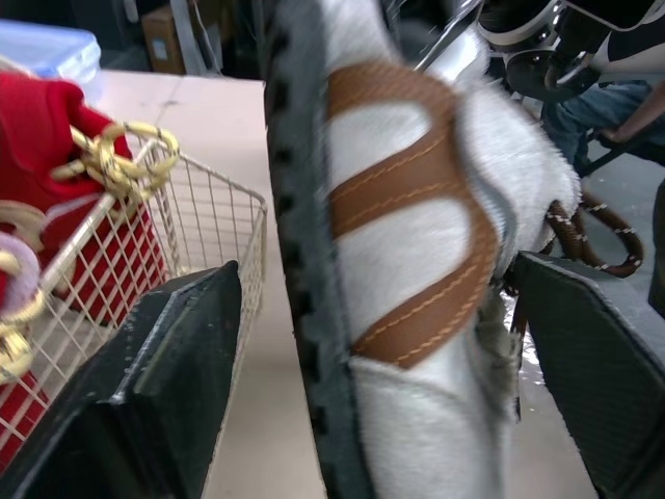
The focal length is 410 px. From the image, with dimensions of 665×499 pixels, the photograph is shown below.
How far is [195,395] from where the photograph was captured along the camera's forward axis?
0.225ft

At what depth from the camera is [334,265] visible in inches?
2.91

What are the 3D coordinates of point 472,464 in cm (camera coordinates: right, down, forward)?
(2.5, 4.1, 7.5)

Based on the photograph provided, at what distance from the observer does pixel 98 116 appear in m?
0.18

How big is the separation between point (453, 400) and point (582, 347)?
2.5 cm

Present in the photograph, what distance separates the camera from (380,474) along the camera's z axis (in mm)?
70

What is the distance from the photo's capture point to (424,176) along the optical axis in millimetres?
74

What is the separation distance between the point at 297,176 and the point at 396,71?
2.7cm

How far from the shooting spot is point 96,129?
0.18 metres

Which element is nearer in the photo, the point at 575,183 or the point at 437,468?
the point at 437,468

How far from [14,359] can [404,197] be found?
0.429ft

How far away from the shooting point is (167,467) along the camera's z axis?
60 millimetres

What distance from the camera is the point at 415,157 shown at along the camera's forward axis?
0.243 ft

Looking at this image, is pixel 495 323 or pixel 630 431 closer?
pixel 630 431

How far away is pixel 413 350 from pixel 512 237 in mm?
36

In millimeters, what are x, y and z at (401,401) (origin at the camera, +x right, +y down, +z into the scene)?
(11, 27, 70)

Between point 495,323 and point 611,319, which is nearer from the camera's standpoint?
point 611,319

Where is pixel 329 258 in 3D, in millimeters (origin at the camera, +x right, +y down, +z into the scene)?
(-1, 2, 74)

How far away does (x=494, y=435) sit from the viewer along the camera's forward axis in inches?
3.23
